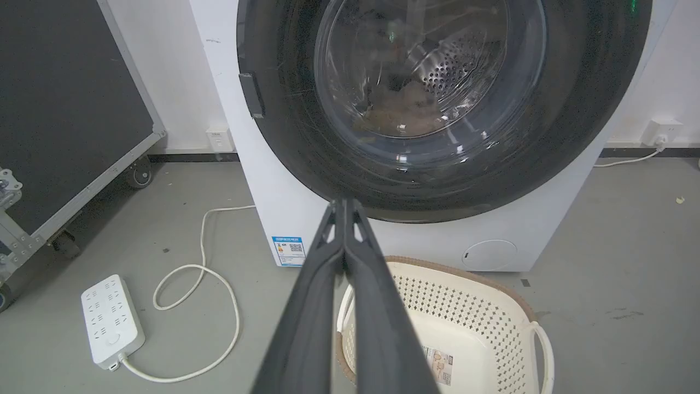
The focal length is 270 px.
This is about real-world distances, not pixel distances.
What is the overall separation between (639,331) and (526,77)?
1.992 feet

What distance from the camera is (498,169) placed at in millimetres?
405

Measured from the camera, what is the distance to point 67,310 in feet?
2.149

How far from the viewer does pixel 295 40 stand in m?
0.352

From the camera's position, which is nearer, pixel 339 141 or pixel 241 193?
pixel 339 141

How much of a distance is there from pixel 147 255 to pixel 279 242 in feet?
1.587

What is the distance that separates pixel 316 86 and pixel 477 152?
26.9 centimetres

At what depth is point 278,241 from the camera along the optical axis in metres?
0.617

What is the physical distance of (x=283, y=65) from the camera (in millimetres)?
365

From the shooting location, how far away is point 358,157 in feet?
1.495

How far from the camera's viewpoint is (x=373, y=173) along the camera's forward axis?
0.458 m

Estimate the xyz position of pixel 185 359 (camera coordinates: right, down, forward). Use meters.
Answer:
(-0.347, 0.358, 0.550)

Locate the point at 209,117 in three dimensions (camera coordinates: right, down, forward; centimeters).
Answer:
(-55.9, -29.3, 106.5)

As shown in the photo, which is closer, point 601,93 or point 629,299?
point 601,93

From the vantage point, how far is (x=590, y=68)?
0.308 metres

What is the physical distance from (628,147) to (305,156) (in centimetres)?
125.6

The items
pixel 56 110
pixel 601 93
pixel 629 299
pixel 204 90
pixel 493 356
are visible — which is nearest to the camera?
pixel 601 93

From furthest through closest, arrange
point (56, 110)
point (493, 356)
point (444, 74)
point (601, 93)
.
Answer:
point (56, 110) > point (493, 356) > point (444, 74) > point (601, 93)

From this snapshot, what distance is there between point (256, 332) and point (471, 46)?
67.9 cm

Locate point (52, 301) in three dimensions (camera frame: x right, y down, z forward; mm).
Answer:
(-808, 301, 678)

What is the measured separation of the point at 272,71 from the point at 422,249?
46.3 cm

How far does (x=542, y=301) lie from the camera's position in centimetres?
60.0

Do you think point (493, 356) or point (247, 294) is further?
point (247, 294)
